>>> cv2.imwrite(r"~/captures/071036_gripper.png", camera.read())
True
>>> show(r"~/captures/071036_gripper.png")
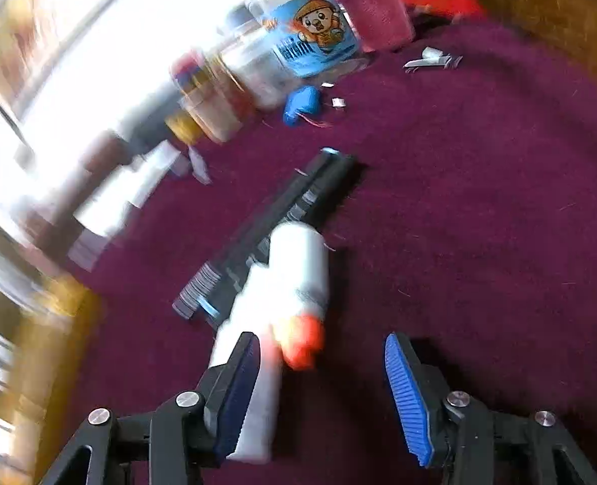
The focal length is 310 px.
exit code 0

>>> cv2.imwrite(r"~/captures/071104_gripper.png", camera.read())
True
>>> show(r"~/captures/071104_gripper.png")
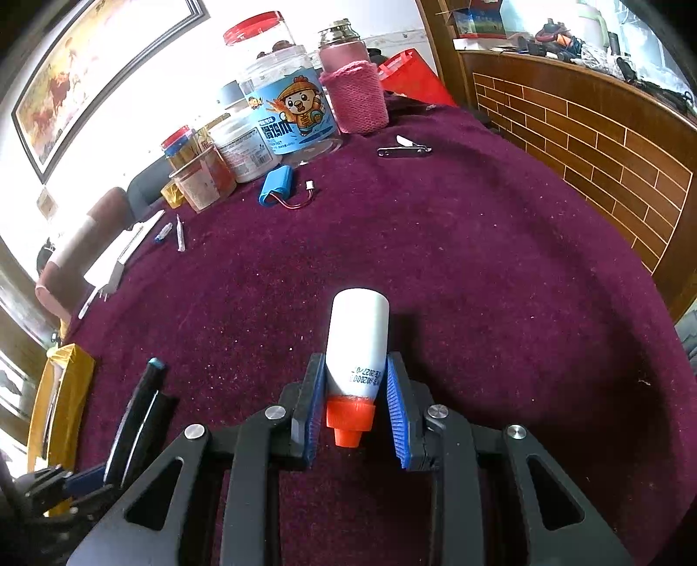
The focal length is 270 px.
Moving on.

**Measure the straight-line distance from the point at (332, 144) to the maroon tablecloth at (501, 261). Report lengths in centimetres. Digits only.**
27.8

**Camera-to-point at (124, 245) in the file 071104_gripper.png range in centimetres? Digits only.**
46.0

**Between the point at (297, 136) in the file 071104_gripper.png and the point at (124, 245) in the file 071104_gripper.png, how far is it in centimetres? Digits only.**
50.5

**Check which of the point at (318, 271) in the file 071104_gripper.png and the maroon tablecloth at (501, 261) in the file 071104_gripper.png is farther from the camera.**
point at (318, 271) in the file 071104_gripper.png

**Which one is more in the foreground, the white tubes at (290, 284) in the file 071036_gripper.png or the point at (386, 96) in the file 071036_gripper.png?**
white tubes at (290, 284) in the file 071036_gripper.png

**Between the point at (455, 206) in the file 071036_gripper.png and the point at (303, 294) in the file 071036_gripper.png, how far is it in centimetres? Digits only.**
9.7

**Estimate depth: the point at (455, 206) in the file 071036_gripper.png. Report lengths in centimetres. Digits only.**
15.6

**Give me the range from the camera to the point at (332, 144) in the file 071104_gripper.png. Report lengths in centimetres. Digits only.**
31.9

